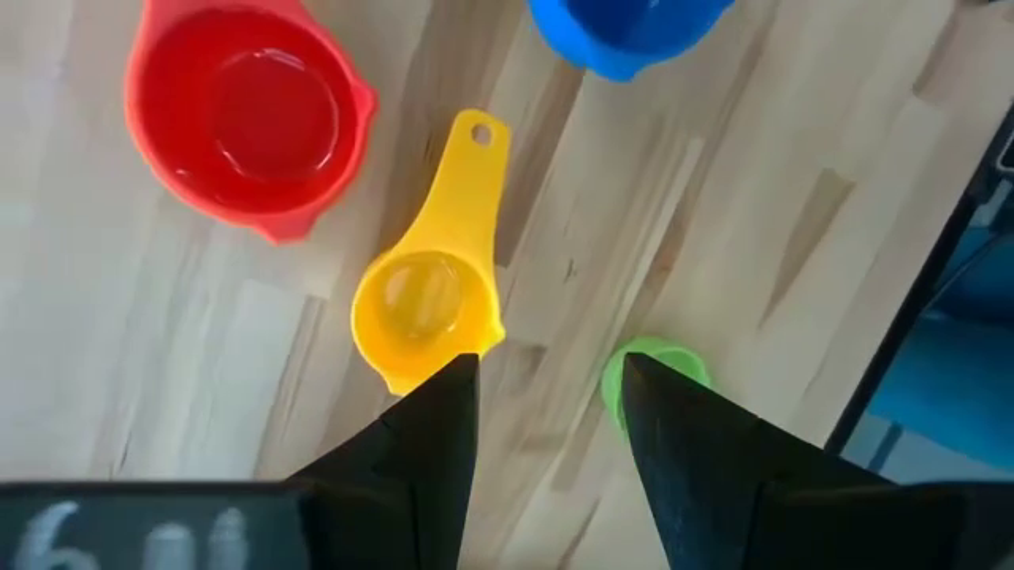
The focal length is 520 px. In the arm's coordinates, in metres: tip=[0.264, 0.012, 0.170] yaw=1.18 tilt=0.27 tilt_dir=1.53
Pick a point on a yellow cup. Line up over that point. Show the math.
Yellow cup: pixel (423, 304)
Spot straight below the gripper: (455, 255)
Offset right in the image ≈ -0.013 m
Offset up in the image ≈ -0.034 m
Image right, in the arm's axes = (cos(yaw), sin(yaw)) = (cos(1.18), sin(1.18)) = (0.381, 0.925)
Image up, in the arm's axes = (-sin(yaw), cos(yaw)) = (-0.925, 0.381)
Move = offset right × image right + offset up × image up = -0.013 × (0.381, 0.925) + (-0.034) × (-0.925, 0.381) = (0.026, -0.025) m
New position = tip + move = (0.264, 0.012) + (0.026, -0.025) = (0.290, -0.013) m
Length of the move = √(0.026² + (-0.025)²) = 0.036 m
Lined up before moving (within 0.02 m)? 0.036 ≥ 0.02, so no
